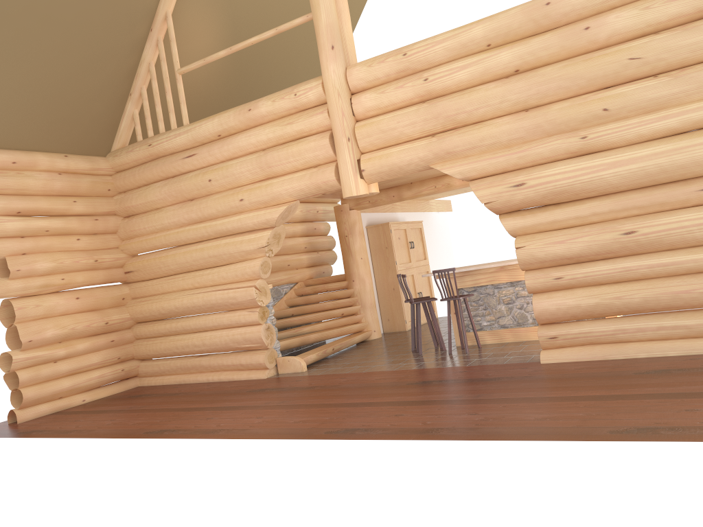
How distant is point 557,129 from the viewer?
745 cm

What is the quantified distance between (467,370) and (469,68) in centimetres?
396

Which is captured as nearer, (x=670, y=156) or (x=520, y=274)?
(x=670, y=156)

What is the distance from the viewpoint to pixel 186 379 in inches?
427

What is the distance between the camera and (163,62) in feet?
35.7

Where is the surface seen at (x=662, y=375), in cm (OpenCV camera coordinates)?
(315, 113, 615)

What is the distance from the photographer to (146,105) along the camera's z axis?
11.2 meters

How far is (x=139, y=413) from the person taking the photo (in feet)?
28.6

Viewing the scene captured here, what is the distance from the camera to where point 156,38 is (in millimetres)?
10874

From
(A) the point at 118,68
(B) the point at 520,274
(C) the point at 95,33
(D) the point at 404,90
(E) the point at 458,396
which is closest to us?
(E) the point at 458,396

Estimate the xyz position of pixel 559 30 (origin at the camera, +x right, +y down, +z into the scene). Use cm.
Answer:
(254, -284, 741)

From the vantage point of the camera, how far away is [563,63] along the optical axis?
24.2 ft

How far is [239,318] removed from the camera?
10185mm

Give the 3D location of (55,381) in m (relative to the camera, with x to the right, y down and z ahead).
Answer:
(-4.93, 1.96, 10.16)

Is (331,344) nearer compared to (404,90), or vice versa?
(404,90)

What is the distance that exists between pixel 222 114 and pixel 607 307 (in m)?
6.65

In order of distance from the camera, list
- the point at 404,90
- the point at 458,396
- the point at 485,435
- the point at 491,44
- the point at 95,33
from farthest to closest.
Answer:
the point at 95,33 → the point at 404,90 → the point at 491,44 → the point at 458,396 → the point at 485,435

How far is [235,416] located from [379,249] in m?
6.68

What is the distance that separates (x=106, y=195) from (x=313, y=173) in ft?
15.2

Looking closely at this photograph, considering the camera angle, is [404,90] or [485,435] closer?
[485,435]

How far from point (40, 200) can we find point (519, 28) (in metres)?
8.01

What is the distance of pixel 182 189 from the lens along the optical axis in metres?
10.6

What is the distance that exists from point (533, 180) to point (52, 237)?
7919 mm
